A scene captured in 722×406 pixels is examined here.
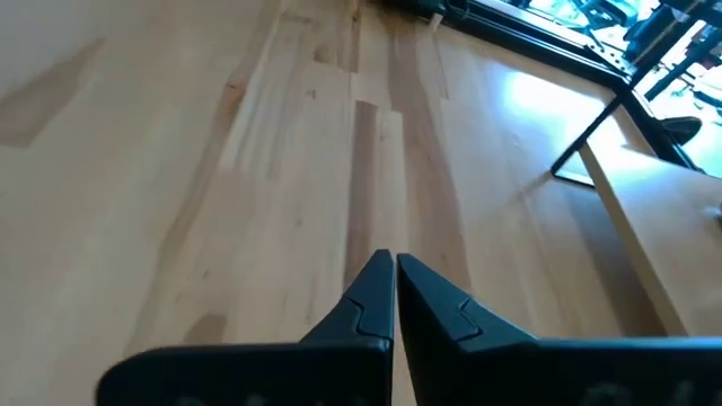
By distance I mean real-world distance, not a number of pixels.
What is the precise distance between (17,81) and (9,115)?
30 millimetres

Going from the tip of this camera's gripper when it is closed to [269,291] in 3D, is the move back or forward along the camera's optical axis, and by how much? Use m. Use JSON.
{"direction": "forward", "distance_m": 0.087}

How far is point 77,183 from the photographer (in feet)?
0.640

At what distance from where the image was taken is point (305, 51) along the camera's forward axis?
1.123 ft

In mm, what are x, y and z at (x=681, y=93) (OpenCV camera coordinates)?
(2762, -985, 3183)

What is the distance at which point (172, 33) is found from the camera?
11.61 inches

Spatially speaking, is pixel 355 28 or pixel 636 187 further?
pixel 355 28

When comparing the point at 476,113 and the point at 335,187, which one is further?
the point at 476,113

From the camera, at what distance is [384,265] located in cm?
9.1

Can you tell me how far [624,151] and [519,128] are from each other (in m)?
0.099

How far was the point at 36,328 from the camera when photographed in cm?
15.2

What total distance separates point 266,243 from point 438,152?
172mm

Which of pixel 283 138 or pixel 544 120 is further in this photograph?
pixel 544 120

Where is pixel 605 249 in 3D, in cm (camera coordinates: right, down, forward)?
(20.6, 3.9, 31.6)

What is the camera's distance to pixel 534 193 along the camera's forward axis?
0.329m

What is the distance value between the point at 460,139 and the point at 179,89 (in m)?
0.237

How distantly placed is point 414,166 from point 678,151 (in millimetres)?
391

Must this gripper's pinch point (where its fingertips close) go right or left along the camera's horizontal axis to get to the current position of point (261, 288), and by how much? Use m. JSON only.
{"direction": "left", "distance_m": 0.068}

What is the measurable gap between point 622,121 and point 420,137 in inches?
14.06

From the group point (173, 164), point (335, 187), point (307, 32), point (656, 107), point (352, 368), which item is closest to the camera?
point (352, 368)

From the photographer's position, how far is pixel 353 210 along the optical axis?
9.76 inches

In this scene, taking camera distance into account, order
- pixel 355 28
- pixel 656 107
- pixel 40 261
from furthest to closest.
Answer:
pixel 656 107
pixel 355 28
pixel 40 261

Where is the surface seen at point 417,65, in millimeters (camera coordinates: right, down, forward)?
(54, -152, 398)

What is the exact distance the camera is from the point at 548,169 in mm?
362

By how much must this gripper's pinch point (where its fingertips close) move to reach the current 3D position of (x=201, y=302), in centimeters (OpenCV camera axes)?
(-9.4, 3.0, 7.2)

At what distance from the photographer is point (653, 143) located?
1.572 feet

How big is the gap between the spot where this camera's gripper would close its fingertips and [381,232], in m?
0.136
